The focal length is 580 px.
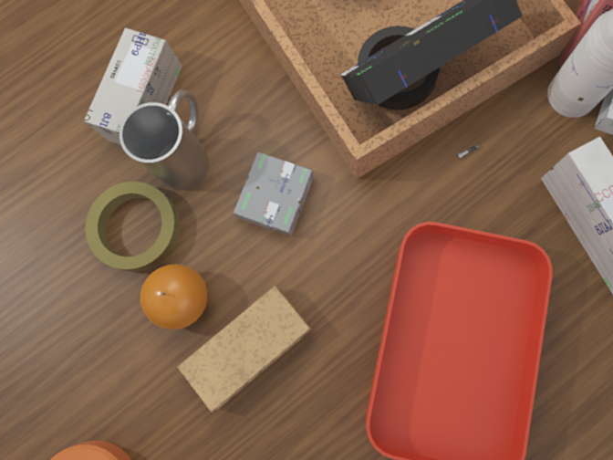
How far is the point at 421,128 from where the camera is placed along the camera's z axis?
662 mm

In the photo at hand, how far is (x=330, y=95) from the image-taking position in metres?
0.72

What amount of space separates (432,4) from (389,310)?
1.310 feet

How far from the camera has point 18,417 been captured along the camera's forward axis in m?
0.69

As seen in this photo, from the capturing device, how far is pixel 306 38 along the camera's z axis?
742 millimetres

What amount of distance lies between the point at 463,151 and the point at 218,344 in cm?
36.8

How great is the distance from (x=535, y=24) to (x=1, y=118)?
679mm

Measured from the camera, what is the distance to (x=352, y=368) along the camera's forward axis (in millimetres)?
662

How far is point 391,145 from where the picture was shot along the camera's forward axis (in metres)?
0.66

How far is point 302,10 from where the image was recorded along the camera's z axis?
75.1 centimetres

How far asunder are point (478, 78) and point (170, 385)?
49.2 centimetres

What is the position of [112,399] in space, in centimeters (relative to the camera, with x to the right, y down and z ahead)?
(-22.1, 19.4, 68.0)

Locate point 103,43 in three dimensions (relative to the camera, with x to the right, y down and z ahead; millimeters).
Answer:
(-262, -241, 769)

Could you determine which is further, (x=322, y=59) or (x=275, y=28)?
(x=322, y=59)

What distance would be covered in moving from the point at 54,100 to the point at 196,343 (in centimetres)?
36.1

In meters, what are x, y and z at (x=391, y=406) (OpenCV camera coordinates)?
(0.096, 0.198, 0.647)

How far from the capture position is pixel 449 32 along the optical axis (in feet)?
1.95

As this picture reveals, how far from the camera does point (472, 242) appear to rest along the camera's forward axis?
673 millimetres

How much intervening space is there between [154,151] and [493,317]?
44.5 centimetres

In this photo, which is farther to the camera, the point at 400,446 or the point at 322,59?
the point at 322,59

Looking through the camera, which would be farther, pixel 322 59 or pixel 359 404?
pixel 322 59
